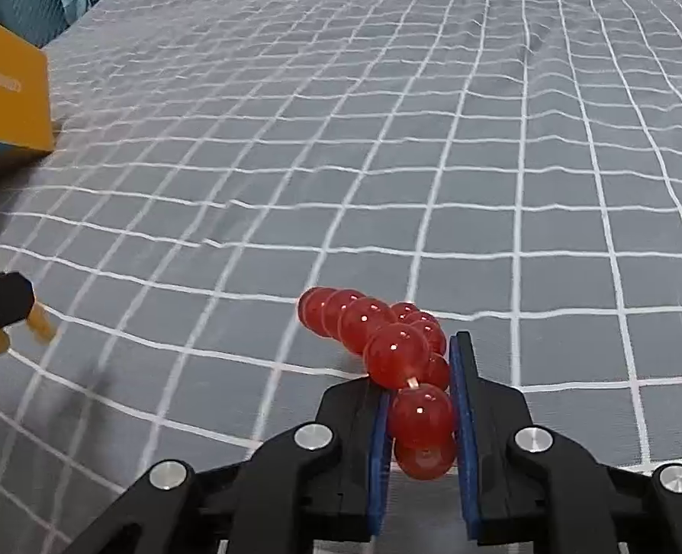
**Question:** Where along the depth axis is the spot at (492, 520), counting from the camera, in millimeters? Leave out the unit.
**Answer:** 62

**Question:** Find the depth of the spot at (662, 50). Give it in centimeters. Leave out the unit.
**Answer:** 37.3

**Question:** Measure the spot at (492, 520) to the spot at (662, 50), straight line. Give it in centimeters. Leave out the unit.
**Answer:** 52.6

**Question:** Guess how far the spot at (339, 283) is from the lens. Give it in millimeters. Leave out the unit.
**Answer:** 231

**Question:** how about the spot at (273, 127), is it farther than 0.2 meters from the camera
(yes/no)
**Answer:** yes

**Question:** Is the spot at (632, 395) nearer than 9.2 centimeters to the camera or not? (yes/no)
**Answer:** no

